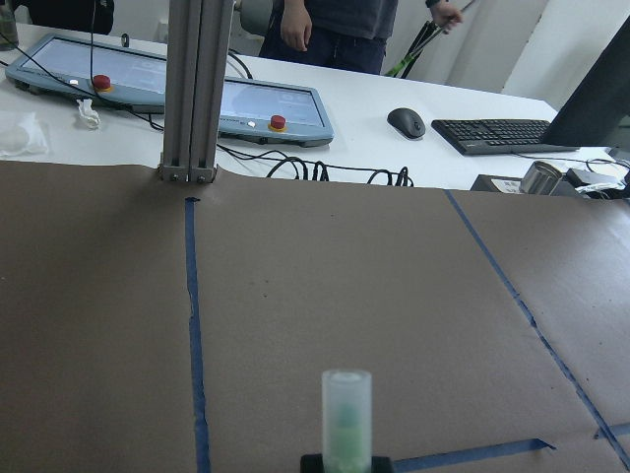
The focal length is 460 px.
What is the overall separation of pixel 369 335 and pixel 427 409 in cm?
9.1

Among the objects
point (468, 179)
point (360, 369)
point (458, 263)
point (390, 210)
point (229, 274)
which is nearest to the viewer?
point (360, 369)

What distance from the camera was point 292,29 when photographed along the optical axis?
1.227 metres

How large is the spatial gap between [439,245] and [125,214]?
401 mm

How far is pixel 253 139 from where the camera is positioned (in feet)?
2.908

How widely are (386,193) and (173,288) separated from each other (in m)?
0.358

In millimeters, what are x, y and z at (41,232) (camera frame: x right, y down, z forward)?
(-283, -7, 473)

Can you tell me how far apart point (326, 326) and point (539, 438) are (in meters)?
0.229

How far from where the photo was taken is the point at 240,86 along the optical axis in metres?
1.006

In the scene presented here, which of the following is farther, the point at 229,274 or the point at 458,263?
the point at 458,263

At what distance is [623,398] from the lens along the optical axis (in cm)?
50.0

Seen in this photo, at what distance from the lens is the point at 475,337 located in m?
0.514

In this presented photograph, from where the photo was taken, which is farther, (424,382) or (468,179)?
(468,179)

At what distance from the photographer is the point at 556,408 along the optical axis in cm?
46.7

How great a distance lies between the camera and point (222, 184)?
606 millimetres

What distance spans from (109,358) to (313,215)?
0.307 metres

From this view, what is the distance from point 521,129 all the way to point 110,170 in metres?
1.080

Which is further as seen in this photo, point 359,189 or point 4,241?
point 359,189

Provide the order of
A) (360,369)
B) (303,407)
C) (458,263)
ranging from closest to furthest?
(303,407) < (360,369) < (458,263)

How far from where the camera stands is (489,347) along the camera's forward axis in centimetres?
50.8

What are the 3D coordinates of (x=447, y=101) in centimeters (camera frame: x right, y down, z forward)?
(38.2, -39.8, 132.8)

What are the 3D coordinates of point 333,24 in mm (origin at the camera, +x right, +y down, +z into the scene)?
(55, -668, 1422)

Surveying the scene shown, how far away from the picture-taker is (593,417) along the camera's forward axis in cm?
47.0
